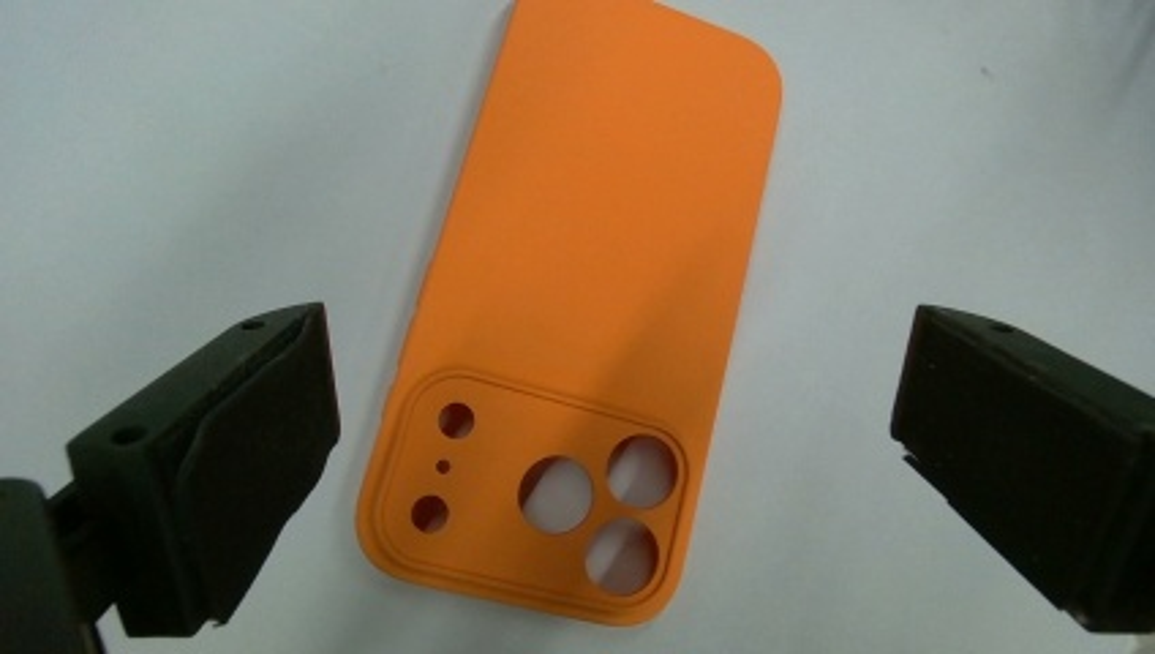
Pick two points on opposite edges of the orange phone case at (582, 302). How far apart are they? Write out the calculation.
Physical span ~ 7.5 cm
Opposite edges: (430, 270), (731, 335)
Span in pixels = sqrt((731 - 430)**2 + (335 - 270)**2) = 308 px
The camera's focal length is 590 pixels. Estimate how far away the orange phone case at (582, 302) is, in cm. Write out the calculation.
Distance = focal length * physical span / span in pixels = 590 * 7.5 / 308 = 14.4 cm
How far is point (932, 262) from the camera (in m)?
0.177
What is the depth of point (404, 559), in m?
0.125
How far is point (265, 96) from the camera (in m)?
0.144
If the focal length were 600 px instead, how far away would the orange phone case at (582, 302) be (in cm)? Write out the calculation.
Distance = focal length * physical span / span in pixels = 600 * 7.5 / 308 = 14.6 cm
